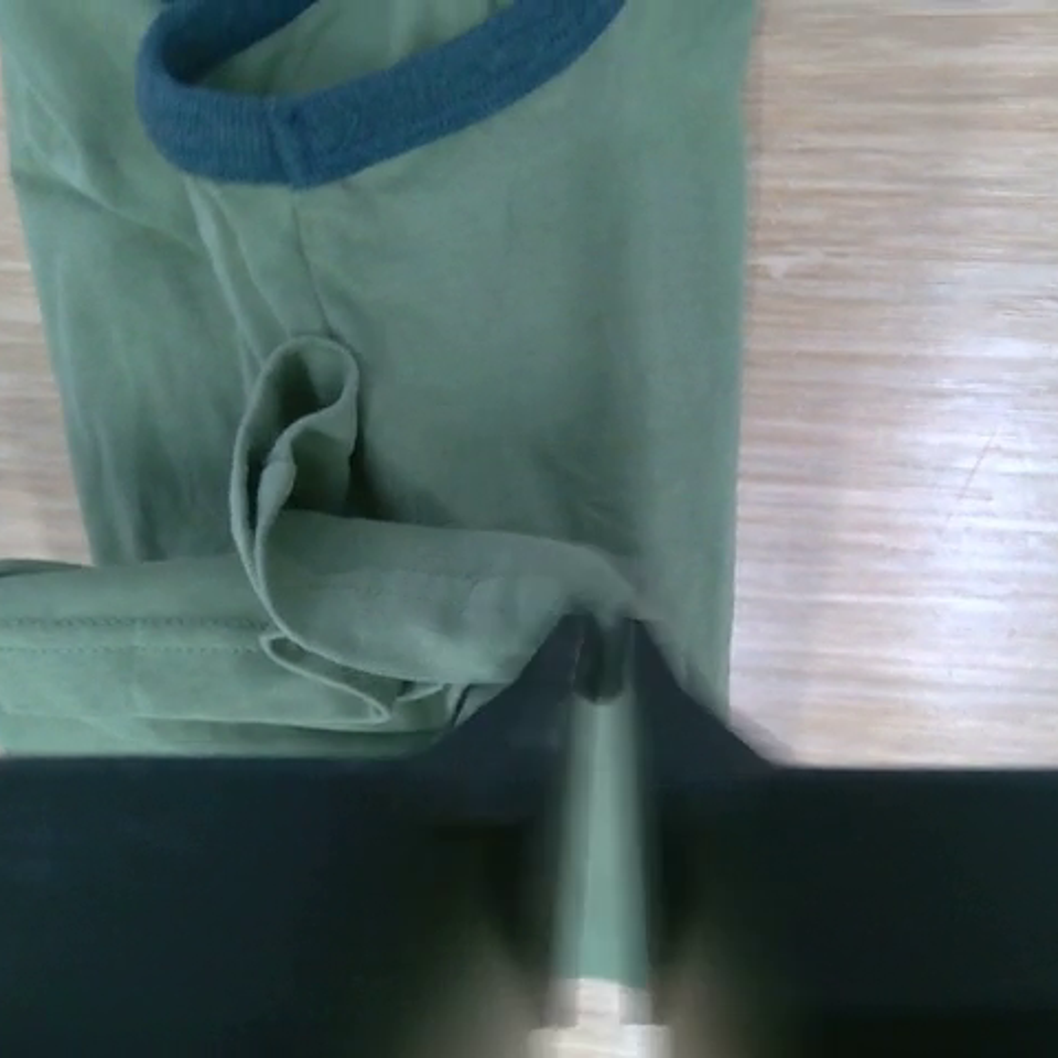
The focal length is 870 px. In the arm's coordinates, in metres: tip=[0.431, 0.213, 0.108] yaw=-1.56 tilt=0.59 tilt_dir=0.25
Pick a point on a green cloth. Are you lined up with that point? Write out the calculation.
Green cloth: at (397, 408)
Spot straight below the gripper: (650, 507)
Offset right in the image ≈ -0.068 m
Offset up in the image ≈ 0.024 m
Image right, in the arm's axes = (cos(yaw), sin(yaw)) = (cos(-1.56), sin(-1.56)) = (0.011, -1.000)
Image up, in the arm's axes = (-sin(yaw), cos(yaw)) = (1.000, 0.011)
Move = offset right × image right + offset up × image up = -0.068 × (0.011, -1.000) + 0.024 × (1.000, 0.011) = (0.023, 0.068) m
Target = tip + move = (0.431, 0.213) + (0.023, 0.068) = (0.454, 0.281) m
Length of the move = √(0.023² + 0.068²) = 0.072 m
Lined up (within 0.02 m)? 0.072 ≥ 0.02, so no
